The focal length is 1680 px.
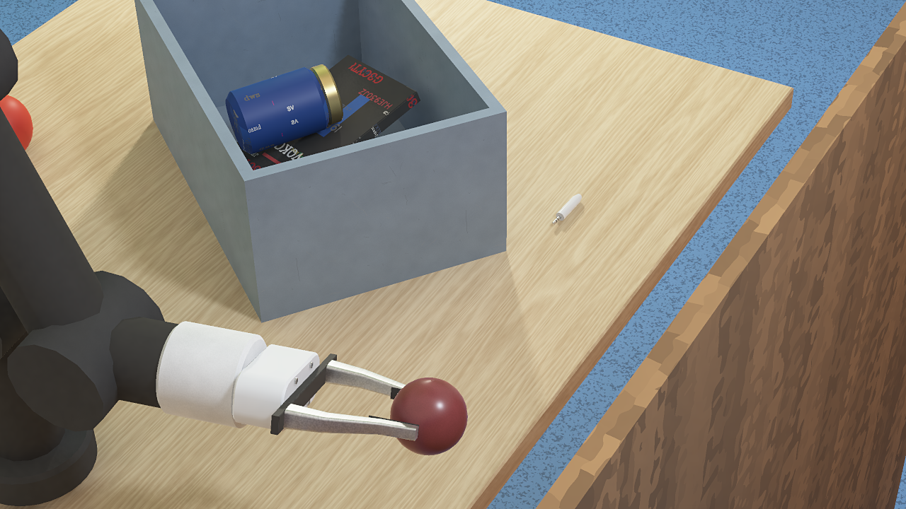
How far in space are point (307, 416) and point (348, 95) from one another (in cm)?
61.8

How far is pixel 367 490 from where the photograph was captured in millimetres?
1440

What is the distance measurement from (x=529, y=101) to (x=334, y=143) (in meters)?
0.298

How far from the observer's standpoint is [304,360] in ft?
4.099

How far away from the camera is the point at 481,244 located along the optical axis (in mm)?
1669

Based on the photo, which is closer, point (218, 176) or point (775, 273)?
point (775, 273)

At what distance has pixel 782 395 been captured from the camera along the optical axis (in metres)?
1.382

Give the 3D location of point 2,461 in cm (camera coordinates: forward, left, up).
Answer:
(142.6, 38.3, -17.7)

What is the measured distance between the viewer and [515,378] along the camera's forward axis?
154.4 centimetres

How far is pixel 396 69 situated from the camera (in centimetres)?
182.6

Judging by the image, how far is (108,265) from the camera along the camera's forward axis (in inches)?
66.26

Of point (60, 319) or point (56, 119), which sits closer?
point (60, 319)

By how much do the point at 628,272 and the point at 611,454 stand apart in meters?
0.660

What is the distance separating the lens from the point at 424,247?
1.640 m

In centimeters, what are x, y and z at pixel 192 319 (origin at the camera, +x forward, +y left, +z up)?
(161.7, 25.2, -6.2)

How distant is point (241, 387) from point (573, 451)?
1.299m

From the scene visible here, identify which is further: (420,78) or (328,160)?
(420,78)
